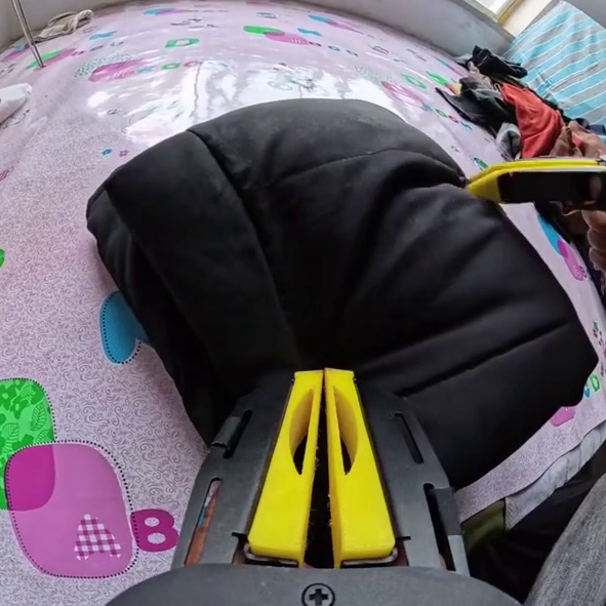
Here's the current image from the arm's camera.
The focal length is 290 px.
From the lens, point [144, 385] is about 22 cm away.
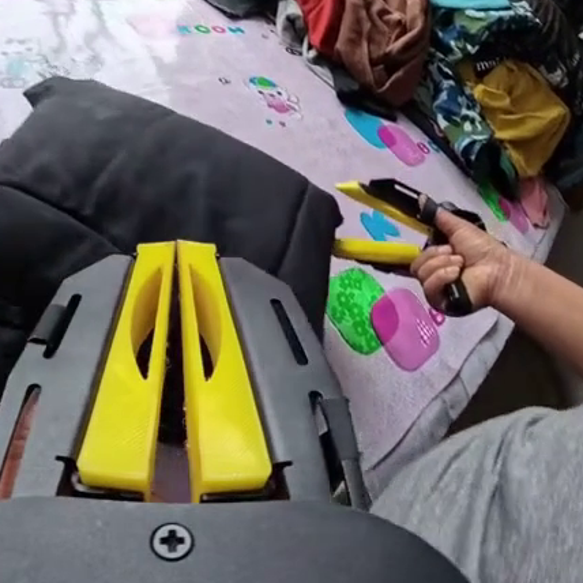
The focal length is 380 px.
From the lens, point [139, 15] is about 68 cm away.
